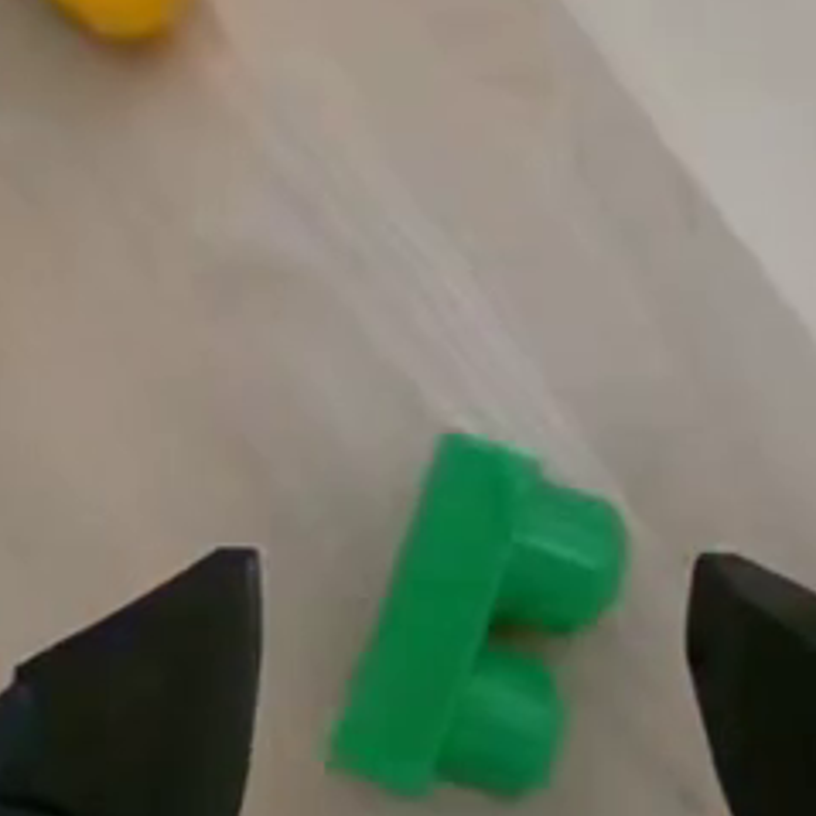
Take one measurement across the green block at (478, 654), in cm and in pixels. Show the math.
Actual size ≈ 5.8 cm
Endpoints: (432, 782), (541, 480)
Size in the image = √((541 - 432)² + (782 - 480)²) = 321 px
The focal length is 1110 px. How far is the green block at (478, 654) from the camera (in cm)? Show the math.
Depth = focal length · actual size / size in the image = 1110 · 5.8 / 321 = 20.1 cm
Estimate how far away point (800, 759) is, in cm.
8.4
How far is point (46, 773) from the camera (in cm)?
6.2
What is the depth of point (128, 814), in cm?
6.5
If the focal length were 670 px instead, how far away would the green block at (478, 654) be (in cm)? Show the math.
Depth = focal length · actual size / size in the image = 670 · 5.8 / 321 = 12.1 cm
